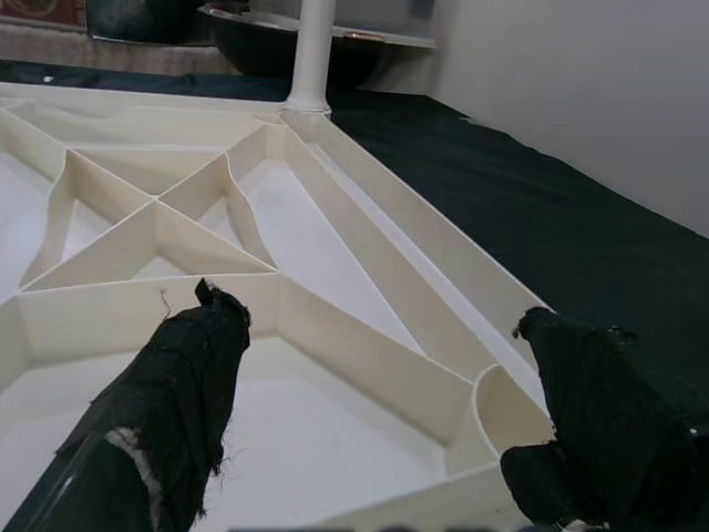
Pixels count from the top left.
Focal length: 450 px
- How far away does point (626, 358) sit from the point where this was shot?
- 7.3cm
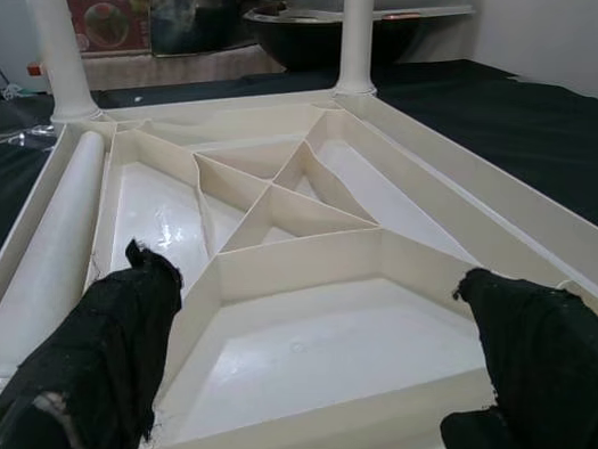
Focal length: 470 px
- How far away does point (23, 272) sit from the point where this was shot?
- 25.0cm
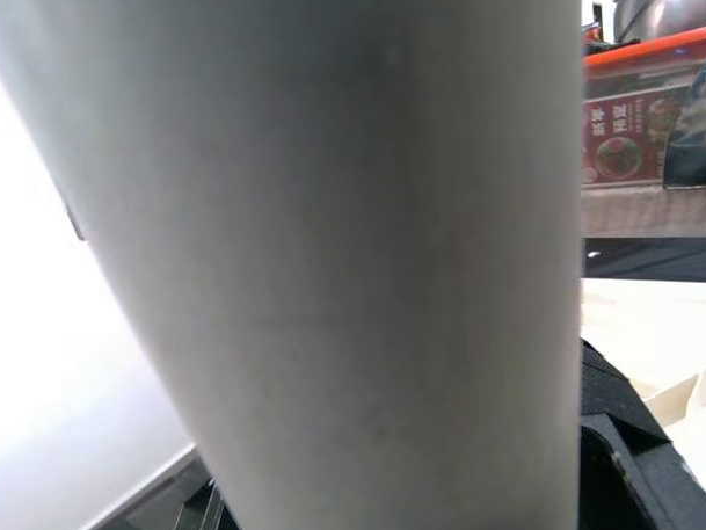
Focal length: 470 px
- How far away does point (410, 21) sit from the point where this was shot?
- 4.1cm
